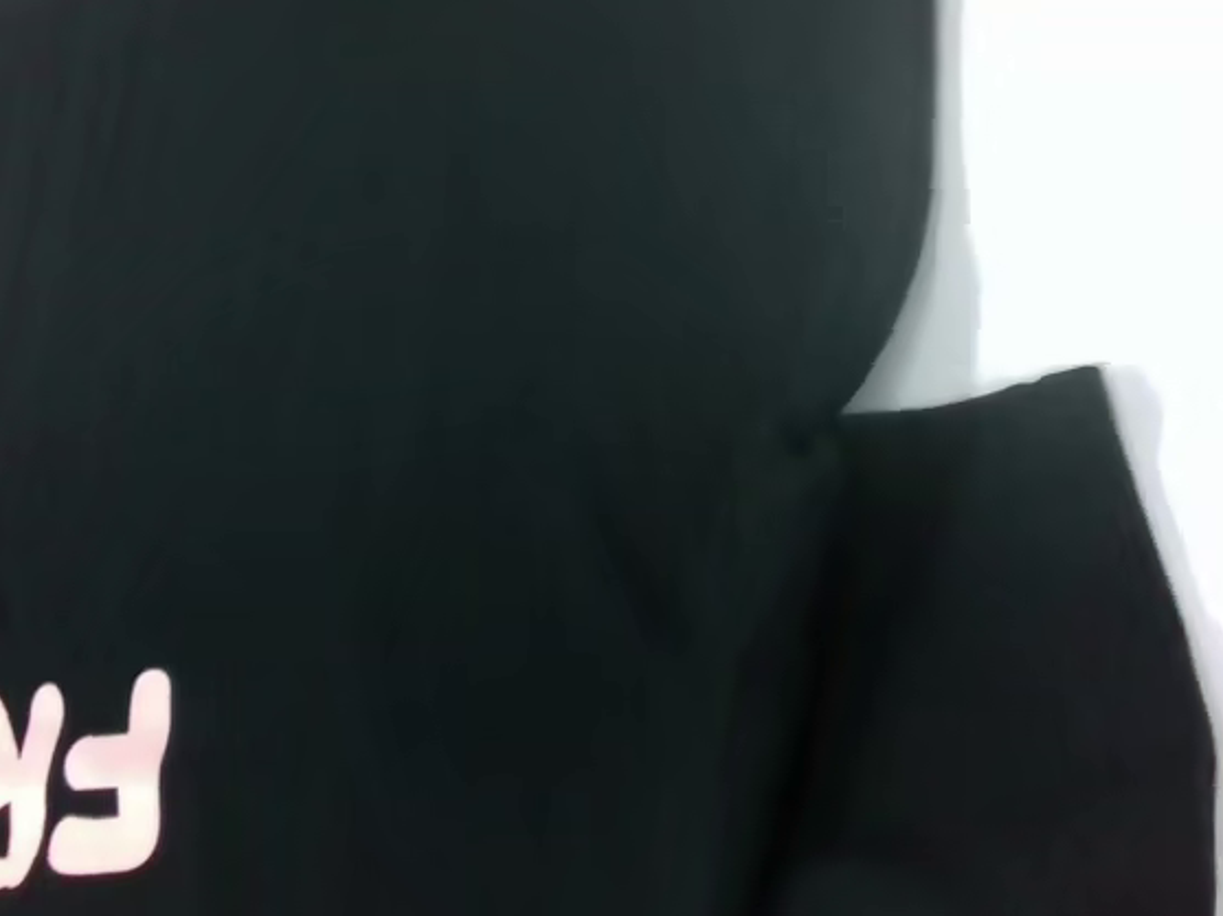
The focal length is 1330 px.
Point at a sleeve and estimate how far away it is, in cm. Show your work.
Location: (1015, 668)
Endpoints: (815, 683), (1199, 683)
Size in the image = 1199 - 815 = 384 px
Real size ≈ 6.6 cm
Distance = focal length · real size / size in the image = 1330 · 6.6 / 384 = 22.9 cm
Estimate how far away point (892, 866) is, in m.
0.233
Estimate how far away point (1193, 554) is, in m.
0.225
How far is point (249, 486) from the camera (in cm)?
33.2
